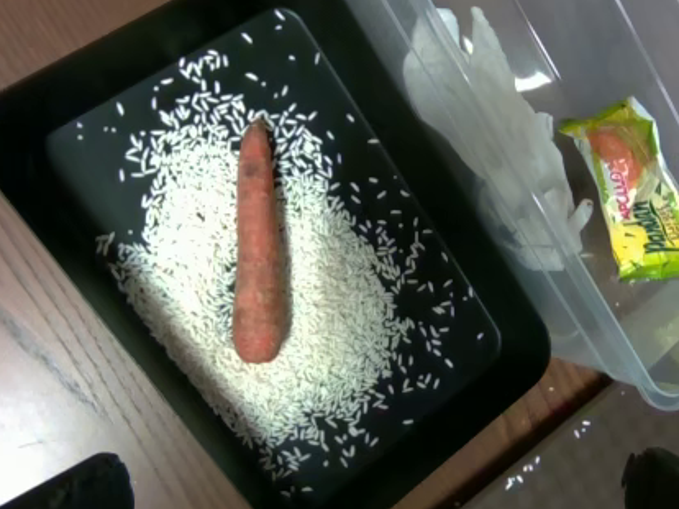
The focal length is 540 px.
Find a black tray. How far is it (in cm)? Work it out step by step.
Location: (51, 168)
Edge pixels: (120, 30), (452, 452)
Apparent span = sqrt((452 - 120)^2 + (452 - 30)^2) = 537 px
Actual span: about 27.1 cm
Distance from the camera = focal length * actual span / apparent span = 540 * 27.1 / 537 = 27.3 cm
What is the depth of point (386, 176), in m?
0.32
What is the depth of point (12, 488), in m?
0.27
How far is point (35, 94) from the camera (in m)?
0.24
